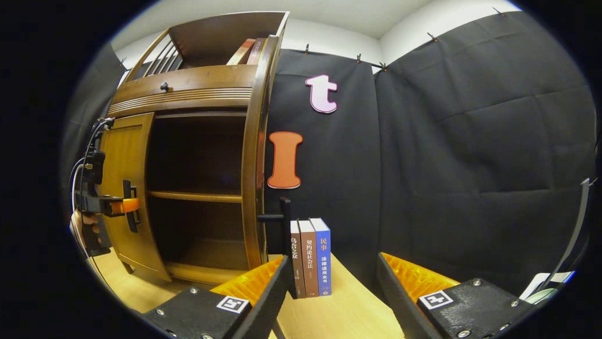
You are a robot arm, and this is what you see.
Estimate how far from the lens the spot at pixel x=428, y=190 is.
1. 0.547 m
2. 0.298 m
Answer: 1
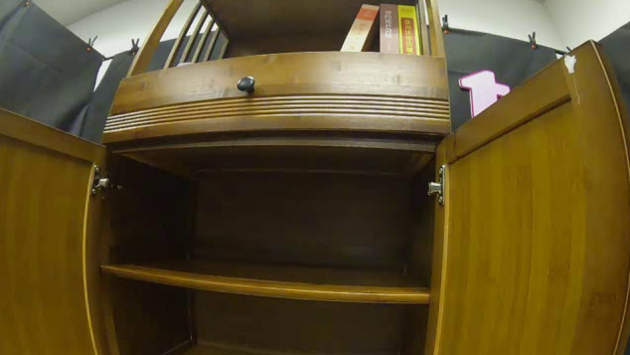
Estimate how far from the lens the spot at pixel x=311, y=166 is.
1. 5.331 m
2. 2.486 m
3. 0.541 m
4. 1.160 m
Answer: 3
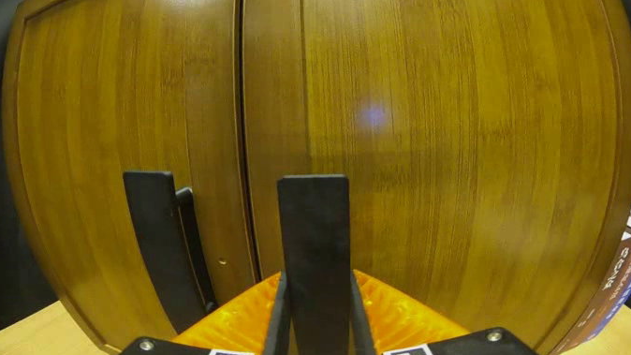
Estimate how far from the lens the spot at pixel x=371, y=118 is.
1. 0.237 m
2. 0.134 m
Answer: 2
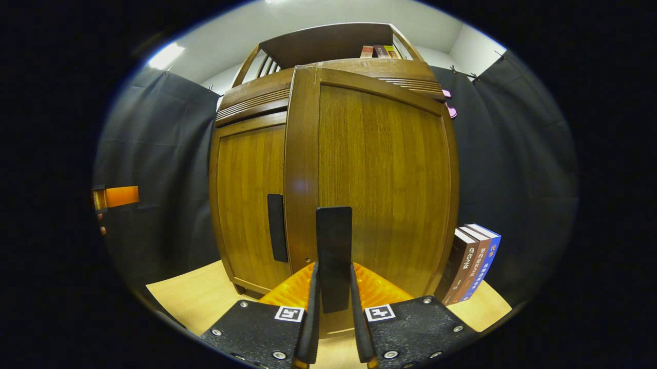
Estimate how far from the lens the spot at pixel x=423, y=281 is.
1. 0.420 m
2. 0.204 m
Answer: 2
